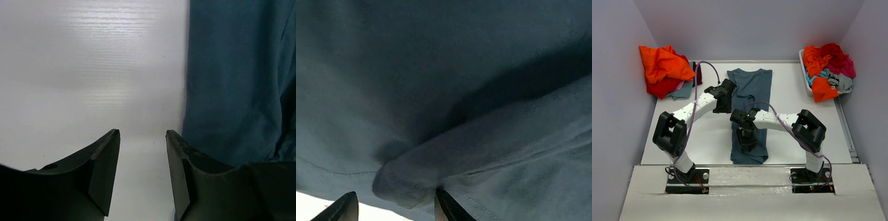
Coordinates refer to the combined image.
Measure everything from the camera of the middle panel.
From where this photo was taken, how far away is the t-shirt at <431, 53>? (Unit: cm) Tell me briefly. Somewhere near 9.7 cm.
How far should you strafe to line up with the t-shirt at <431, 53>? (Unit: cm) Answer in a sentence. I'd say 1.2 cm right.
